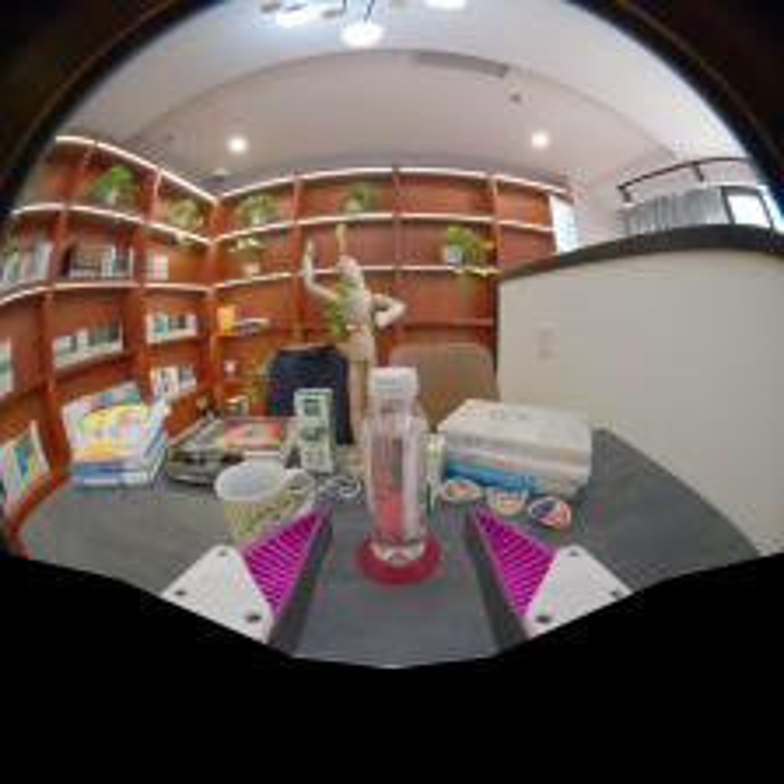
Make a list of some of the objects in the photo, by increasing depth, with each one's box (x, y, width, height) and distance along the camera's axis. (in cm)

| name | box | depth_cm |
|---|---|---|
| clear plastic bottle | [364, 368, 63, 199] | 23.7 |
| red round coaster | [357, 536, 81, 48] | 26.1 |
| patterned ceramic mug | [214, 462, 101, 88] | 30.3 |
| book | [444, 441, 148, 45] | 34.3 |
| wooden mannequin figure | [301, 224, 105, 256] | 40.6 |
| book | [438, 399, 154, 67] | 41.3 |
| book | [444, 458, 134, 42] | 41.8 |
| green white box | [294, 388, 42, 84] | 45.1 |
| brown chair | [388, 343, 112, 91] | 107.8 |
| potted green plant | [234, 192, 42, 32] | 200.8 |
| potted green plant | [343, 182, 35, 32] | 207.1 |
| potted green plant | [441, 224, 53, 66] | 211.6 |
| wooden bookshelf | [0, 133, 567, 417] | 220.3 |
| potted green plant | [242, 354, 31, 48] | 245.5 |

